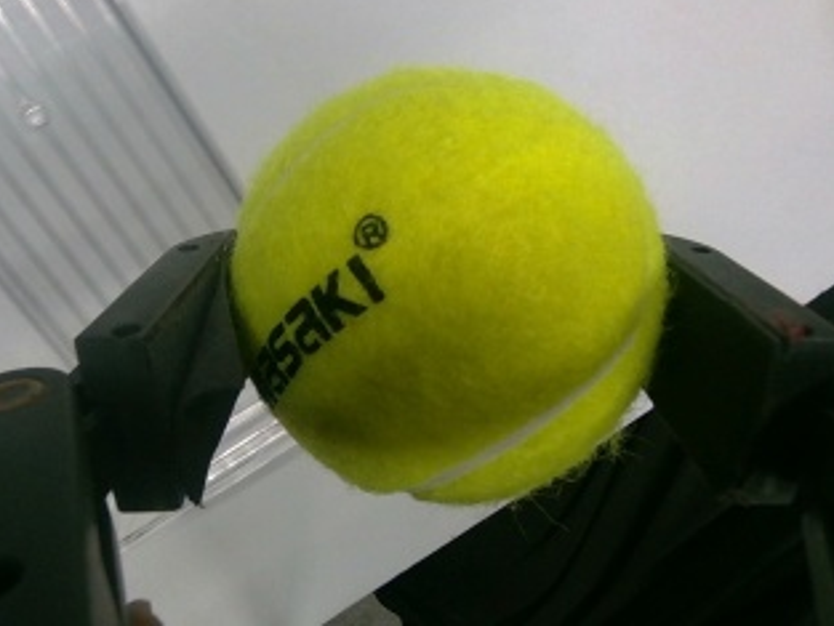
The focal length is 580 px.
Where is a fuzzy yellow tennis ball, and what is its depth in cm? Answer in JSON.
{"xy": [451, 251], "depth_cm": 7.6}
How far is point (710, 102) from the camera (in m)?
0.271
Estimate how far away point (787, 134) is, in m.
0.287
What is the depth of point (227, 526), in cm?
25.3
